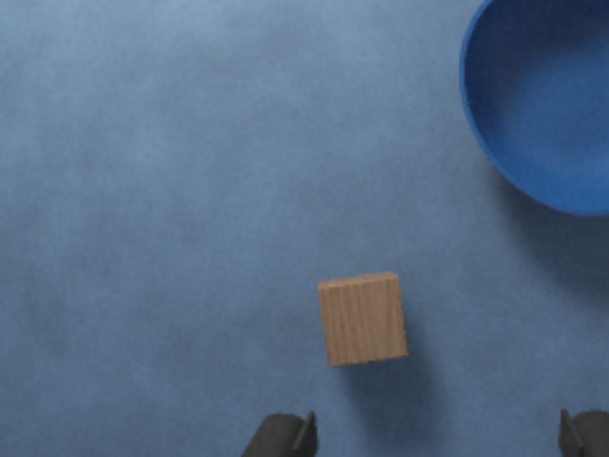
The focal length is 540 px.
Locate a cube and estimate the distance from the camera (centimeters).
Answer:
(361, 318), 26.7 centimeters

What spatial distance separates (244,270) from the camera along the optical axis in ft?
1.022

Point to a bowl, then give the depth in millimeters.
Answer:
(574, 92), 299 millimeters

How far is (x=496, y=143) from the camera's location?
11.41 inches

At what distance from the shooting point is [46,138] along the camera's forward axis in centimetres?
32.0

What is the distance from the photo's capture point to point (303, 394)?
30.8 cm

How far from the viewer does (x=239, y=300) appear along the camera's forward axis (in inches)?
12.26

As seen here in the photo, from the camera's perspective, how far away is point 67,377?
31.7 cm

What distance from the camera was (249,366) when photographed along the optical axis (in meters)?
0.310

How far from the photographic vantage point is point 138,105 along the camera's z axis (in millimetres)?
317
